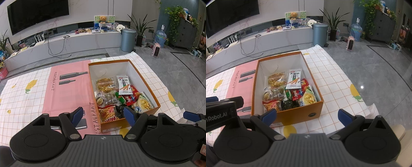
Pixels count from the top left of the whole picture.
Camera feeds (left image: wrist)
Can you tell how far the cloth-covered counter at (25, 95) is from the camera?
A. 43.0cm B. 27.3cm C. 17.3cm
A.

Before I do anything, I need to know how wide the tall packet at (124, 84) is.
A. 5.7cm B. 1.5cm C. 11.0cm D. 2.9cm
A.

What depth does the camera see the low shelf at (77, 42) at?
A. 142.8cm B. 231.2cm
A.

